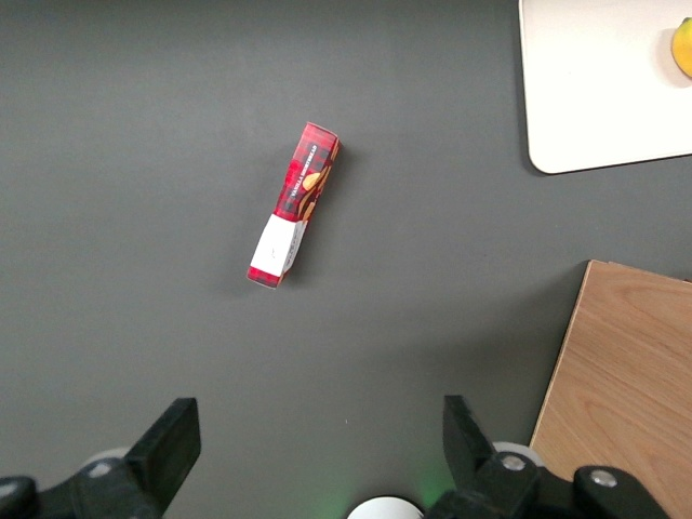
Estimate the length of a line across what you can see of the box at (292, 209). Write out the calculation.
Actual size ≈ 20.7 cm
Edge pixels: (262, 285), (325, 129)
Size in pixels = √((325 − 262)² + (285 − 129)²) = 168 px
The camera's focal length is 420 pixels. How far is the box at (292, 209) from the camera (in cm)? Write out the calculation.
Distance = focal length × actual size / size in pixels = 420 × 20.7 / 168 = 51.8 cm
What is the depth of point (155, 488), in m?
0.12
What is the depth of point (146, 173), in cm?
60.1
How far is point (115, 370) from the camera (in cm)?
64.8
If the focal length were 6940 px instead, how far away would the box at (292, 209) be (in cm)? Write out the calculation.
Distance = focal length × actual size / size in pixels = 6940 × 20.7 / 168 = 855.1 cm
